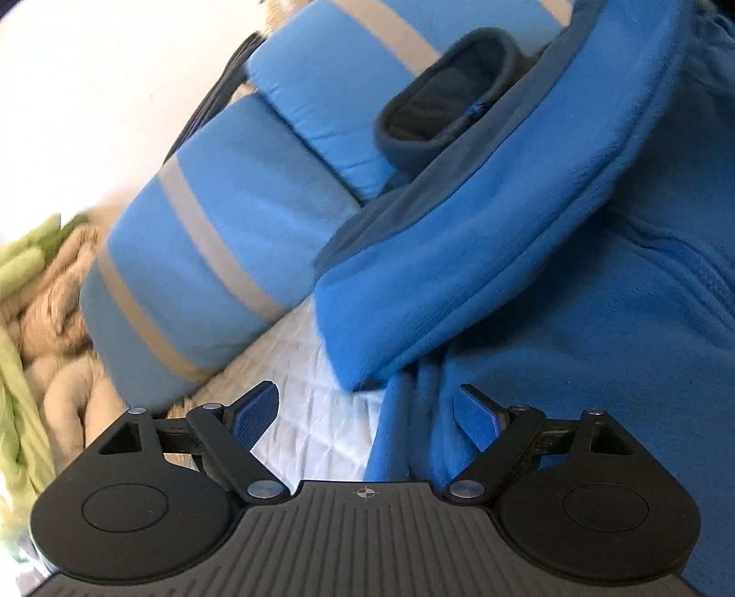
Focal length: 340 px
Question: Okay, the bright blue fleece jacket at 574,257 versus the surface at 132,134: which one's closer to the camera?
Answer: the bright blue fleece jacket at 574,257

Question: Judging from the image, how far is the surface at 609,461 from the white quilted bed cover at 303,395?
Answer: about 30.9 cm

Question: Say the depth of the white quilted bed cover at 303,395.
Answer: about 33.9 cm

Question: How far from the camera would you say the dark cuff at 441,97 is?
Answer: about 34.1 cm

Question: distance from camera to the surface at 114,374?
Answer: about 53.8 cm

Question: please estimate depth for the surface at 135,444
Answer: about 7.8 cm

